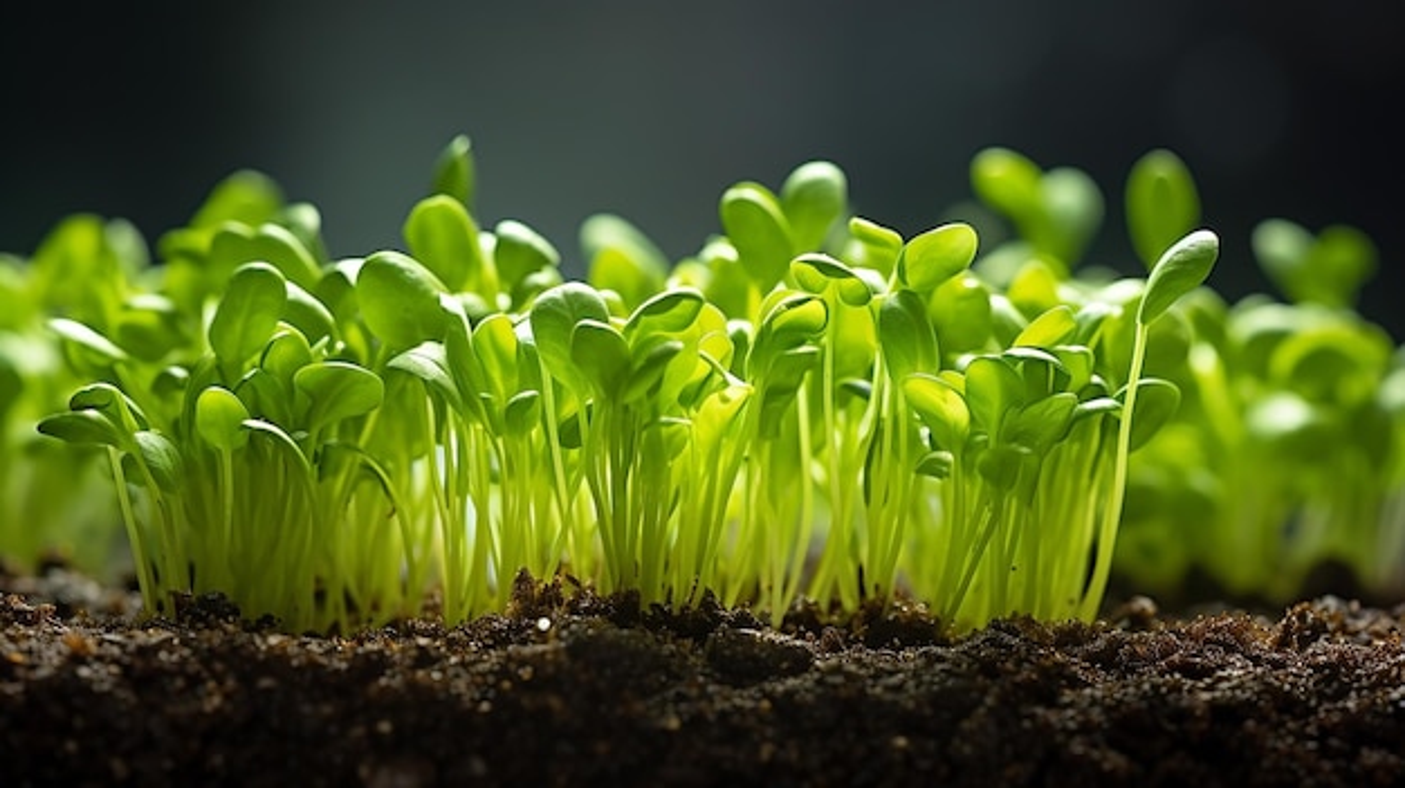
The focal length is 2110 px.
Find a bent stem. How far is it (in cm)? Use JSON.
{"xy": [1118, 483], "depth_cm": 27.3}
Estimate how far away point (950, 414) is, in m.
0.27
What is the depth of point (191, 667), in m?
0.24
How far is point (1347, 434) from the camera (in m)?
0.35
